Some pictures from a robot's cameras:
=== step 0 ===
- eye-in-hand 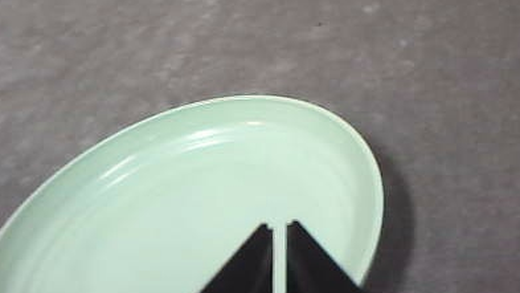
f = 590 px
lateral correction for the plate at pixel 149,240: Left 6.7 centimetres.
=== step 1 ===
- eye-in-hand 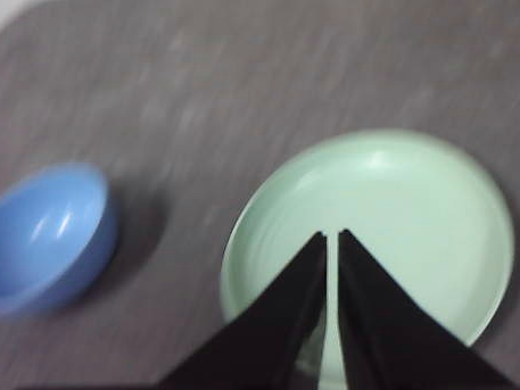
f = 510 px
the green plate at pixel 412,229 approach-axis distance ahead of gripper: 21.8 centimetres.
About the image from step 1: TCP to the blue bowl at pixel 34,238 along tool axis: 29.3 centimetres.
